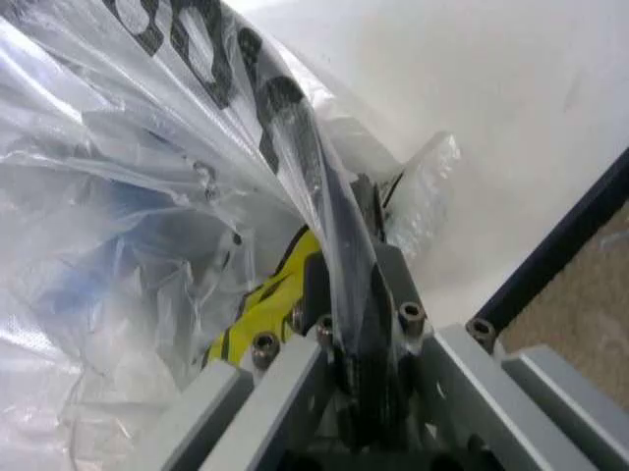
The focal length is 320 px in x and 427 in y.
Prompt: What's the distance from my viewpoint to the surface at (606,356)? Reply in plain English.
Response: Roughly 36.9cm.

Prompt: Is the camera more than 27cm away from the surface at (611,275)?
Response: Yes

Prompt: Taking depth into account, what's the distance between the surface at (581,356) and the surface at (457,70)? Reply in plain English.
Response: That's roughly 30.5cm.

